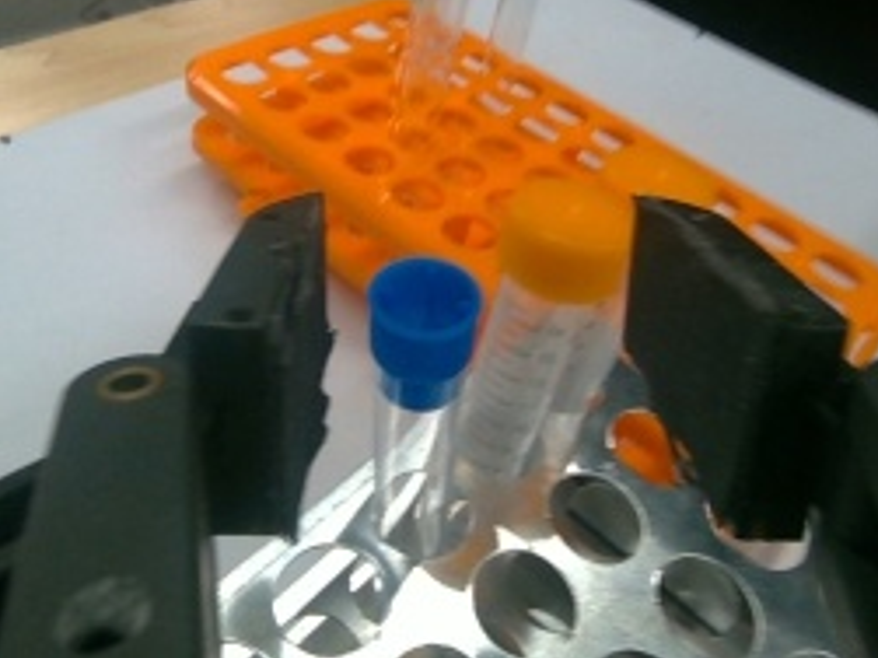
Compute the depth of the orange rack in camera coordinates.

About 28.4 centimetres.

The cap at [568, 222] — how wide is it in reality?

About 1.9 centimetres.

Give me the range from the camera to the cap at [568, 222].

About 11.8 centimetres.

